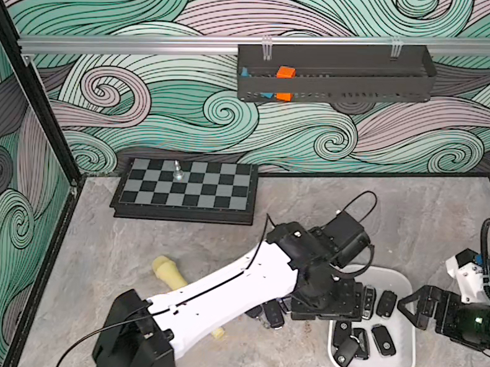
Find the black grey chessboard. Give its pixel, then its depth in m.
(181, 190), 1.154 m
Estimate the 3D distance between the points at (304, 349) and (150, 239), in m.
0.458
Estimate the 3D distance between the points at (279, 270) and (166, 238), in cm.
62.0
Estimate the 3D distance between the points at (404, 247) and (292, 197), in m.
0.313
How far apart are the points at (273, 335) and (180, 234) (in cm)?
35.0
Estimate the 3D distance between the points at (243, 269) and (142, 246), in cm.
61.7
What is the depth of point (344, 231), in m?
0.639
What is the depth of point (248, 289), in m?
0.524
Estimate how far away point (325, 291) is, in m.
0.673
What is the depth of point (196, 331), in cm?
49.1
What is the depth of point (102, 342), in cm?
50.6
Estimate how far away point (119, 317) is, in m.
0.481
